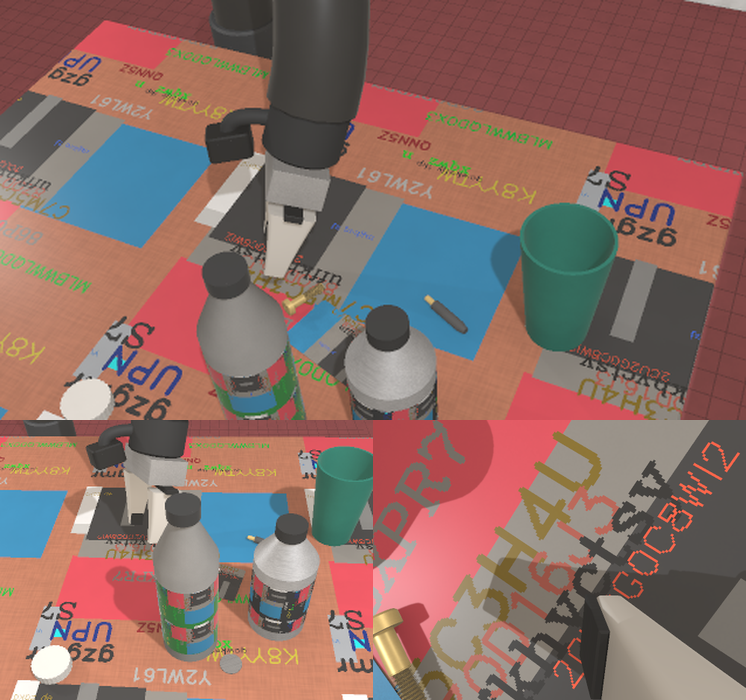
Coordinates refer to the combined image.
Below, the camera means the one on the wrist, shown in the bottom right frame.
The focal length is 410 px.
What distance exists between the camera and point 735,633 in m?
0.121

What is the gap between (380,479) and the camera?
13.5 cm

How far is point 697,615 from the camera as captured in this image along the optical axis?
12.2cm

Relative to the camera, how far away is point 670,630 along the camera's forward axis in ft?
0.405

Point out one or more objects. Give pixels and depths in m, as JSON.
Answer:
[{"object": "bolt", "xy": [398, 664], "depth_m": 0.125}]

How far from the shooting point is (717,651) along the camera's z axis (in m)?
0.122

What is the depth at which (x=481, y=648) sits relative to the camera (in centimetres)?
13.2

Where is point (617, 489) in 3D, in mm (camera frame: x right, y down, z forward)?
(17, -21, 124)

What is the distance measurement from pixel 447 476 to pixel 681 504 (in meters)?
0.073

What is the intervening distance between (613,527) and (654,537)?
0.040 feet

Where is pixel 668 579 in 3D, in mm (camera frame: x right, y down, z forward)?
(31, 6, 123)

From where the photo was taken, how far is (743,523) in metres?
0.120

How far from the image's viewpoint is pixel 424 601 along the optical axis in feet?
0.440
